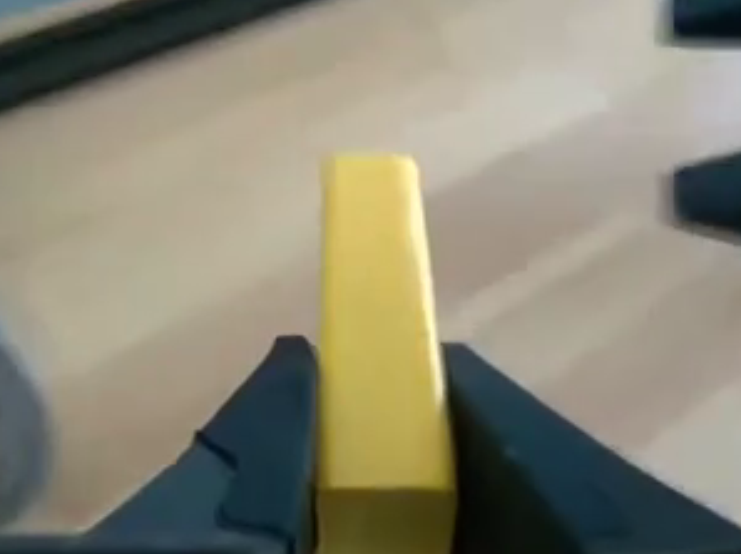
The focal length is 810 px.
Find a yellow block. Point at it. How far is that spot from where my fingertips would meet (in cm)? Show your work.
Where the fingertips would meet: at (377, 385), depth ≈ 11.0 cm
Yellow block: at (386, 468), depth ≈ 8.1 cm
Forward = object depth - fingertip depth = 8.1 - 11.0 = -2.9 cm
Right of the fingertips ≈ -0.2 cm
Down from the fingertips ≈ 0.3 cm
Straight-line distance = √(forward² + right² + down²) = √((-2.9)² + (-0.2)² + 0.3²) = 2.9 cm
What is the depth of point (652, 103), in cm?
39.9
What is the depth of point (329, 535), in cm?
8.4
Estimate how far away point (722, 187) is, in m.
0.131
